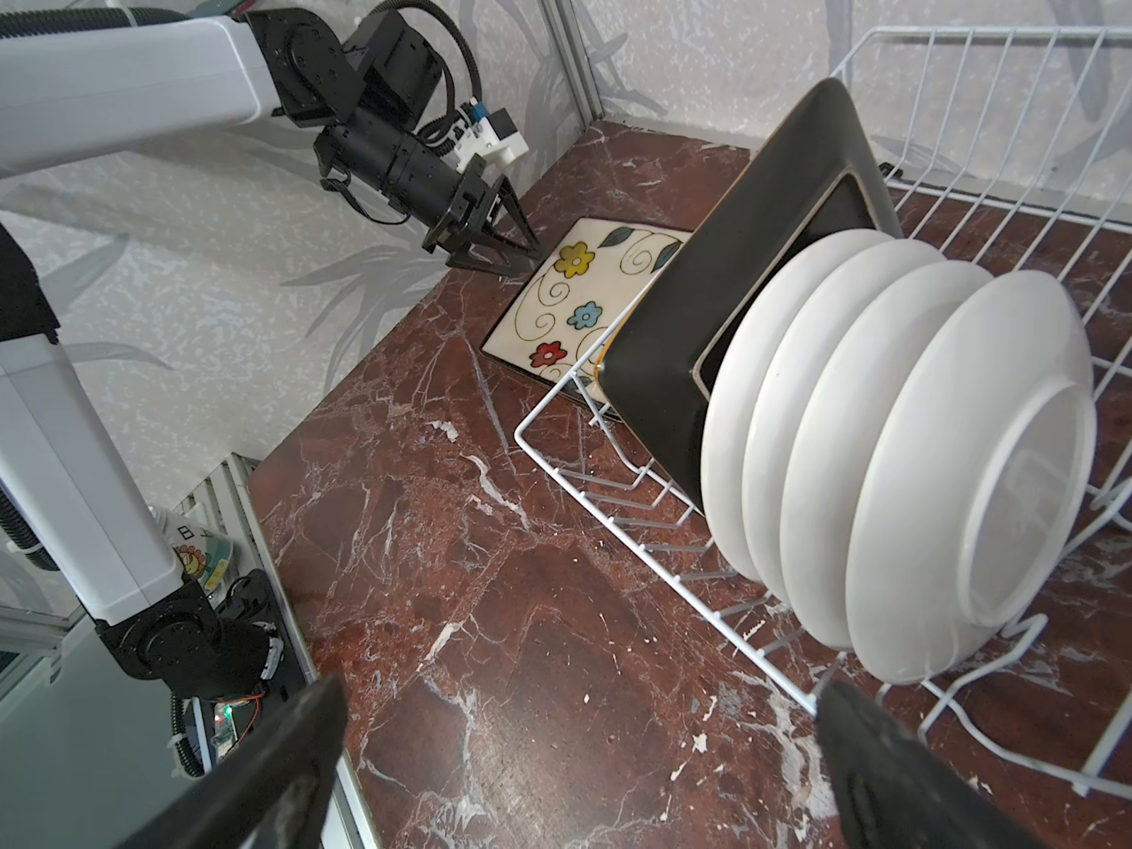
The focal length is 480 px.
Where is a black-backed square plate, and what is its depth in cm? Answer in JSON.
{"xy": [714, 292], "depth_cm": 22.5}
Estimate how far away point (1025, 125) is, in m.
0.404
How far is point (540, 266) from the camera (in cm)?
58.0
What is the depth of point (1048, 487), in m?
0.216
